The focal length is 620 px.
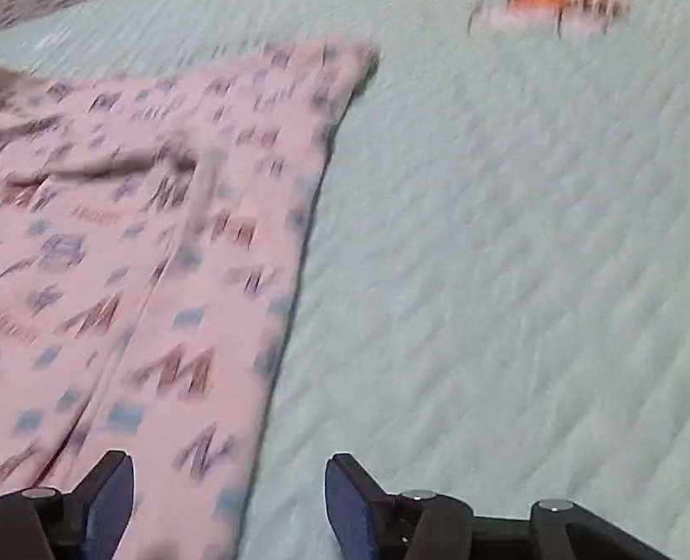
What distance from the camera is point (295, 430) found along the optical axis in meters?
0.20

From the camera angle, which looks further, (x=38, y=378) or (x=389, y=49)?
(x=389, y=49)

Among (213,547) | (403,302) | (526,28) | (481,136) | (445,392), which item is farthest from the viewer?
(526,28)

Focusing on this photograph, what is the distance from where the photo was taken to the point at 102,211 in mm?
321

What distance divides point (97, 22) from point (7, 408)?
2.185 ft

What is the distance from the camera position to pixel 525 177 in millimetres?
293

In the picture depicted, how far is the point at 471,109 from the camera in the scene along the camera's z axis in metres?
0.35

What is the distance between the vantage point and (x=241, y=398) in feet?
0.68

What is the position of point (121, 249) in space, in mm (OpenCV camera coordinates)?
(-108, -16, 292)

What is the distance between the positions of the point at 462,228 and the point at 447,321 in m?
0.06

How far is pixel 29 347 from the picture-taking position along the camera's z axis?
24.7cm

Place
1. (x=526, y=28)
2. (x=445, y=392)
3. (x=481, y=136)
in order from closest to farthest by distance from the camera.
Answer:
(x=445, y=392), (x=481, y=136), (x=526, y=28)

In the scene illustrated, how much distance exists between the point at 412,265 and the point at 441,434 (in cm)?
8.3

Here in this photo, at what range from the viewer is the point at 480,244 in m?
0.26

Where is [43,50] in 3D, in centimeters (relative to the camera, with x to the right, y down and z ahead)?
(-36.3, -29.5, 67.9)

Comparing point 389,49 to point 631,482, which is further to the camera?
point 389,49

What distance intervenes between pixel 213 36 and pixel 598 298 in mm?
460

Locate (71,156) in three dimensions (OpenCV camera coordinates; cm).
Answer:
(-17.0, -8.1, 36.4)

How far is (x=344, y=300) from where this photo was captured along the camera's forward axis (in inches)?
9.65

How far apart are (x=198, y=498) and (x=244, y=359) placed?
2.27 inches

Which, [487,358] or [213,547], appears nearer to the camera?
[213,547]

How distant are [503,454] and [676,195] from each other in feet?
0.54

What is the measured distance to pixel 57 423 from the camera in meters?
0.21
